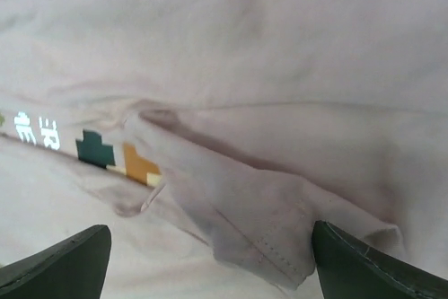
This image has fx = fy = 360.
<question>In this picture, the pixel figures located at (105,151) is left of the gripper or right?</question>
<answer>left</answer>
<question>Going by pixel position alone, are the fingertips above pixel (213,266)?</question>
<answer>yes</answer>
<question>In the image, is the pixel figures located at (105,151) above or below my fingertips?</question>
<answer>above</answer>
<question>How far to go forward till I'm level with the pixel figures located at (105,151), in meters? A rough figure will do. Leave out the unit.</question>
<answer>0.07</answer>
